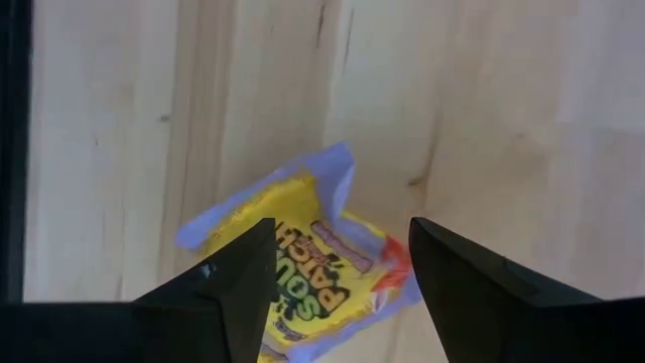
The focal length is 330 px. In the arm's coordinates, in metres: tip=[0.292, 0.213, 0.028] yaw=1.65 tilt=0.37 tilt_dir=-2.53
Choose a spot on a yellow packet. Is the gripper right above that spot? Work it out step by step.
Yellow packet: pixel (301, 272)
Going straight down, the gripper lands at: (356, 228)
Gap right in the image ≈ -0.019 m
Gap up in the image ≈ -0.016 m
Image right, in the arm's axes = (cos(yaw), sin(yaw)) = (cos(1.65), sin(1.65)) = (-0.079, 0.997)
Image up, in the arm's axes = (-sin(yaw), cos(yaw)) = (-0.997, -0.079)
Move = gap right × image right + gap up × image up = -0.019 × (-0.079, 0.997) + (-0.016) × (-0.997, -0.079) = (0.017, -0.018) m
Goal = tip + move = (0.292, 0.213) + (0.017, -0.018) = (0.309, 0.195) m
Length of the move = √(0.017² + (-0.018)²) = 0.025 m
Lined up (within 0.02 m)? 0.025 ≥ 0.02, so no
